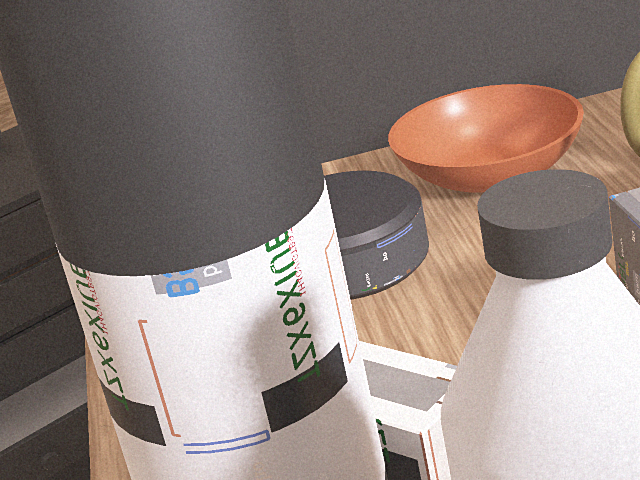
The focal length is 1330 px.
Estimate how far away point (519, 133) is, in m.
0.78
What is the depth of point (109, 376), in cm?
42.3
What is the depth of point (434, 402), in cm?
51.3
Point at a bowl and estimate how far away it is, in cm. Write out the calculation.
Location: (486, 134)
Opposite edges: (404, 164), (579, 103)
Size in pixels = √((579 - 404)² + (164 - 103)²) = 185 px
Real size ≈ 10.7 cm
Depth = focal length × real size / size in pixels = 1330 × 10.7 / 185 = 76.9 cm
